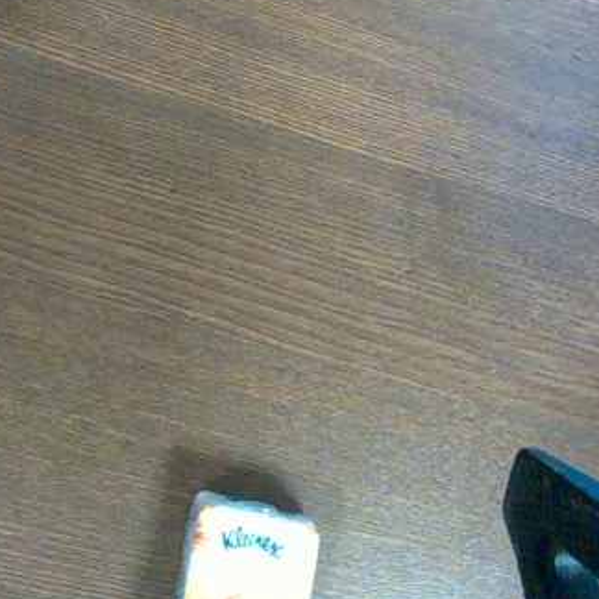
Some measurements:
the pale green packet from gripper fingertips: 6.5 inches.
